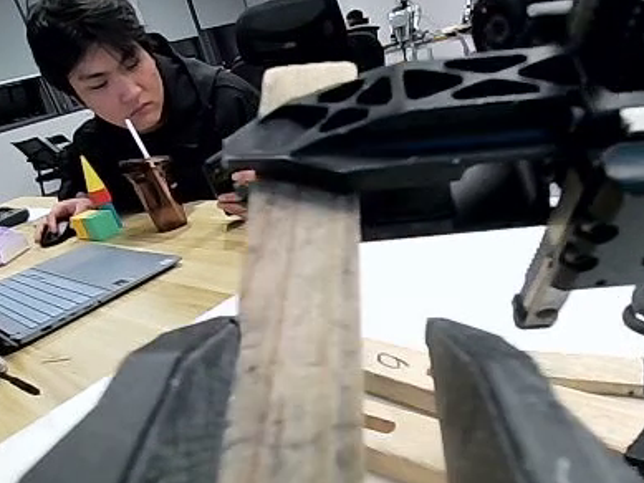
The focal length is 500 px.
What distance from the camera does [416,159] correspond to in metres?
0.109

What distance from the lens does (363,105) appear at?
11.8 cm

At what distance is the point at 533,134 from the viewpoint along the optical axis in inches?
4.41

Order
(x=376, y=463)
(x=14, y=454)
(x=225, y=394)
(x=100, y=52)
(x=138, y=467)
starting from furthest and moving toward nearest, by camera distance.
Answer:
(x=100, y=52) → (x=14, y=454) → (x=376, y=463) → (x=225, y=394) → (x=138, y=467)

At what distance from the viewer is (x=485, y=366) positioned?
2.89 inches

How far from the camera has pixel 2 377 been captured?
471mm

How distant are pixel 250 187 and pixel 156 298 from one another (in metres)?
0.515

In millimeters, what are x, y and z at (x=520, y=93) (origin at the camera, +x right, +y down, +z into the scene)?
(45, -33, 116)

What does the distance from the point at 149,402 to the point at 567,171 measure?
10.1cm

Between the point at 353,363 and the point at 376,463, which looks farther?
the point at 376,463

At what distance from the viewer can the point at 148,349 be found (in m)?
0.081

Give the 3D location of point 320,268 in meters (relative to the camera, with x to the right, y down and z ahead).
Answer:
(0.000, 0.006, 0.105)

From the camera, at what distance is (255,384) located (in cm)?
8.9

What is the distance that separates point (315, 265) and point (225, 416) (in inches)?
1.43

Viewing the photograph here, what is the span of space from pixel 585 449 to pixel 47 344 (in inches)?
23.60

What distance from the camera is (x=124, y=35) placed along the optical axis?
0.863 meters

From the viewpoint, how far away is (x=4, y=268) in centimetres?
86.5

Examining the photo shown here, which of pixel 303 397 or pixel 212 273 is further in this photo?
pixel 212 273

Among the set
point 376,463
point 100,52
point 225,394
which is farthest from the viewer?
point 100,52

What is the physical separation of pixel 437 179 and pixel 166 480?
8.0 cm

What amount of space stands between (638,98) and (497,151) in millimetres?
31

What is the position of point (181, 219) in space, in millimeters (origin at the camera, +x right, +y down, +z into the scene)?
(-243, -37, 863)

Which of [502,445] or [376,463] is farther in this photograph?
[376,463]
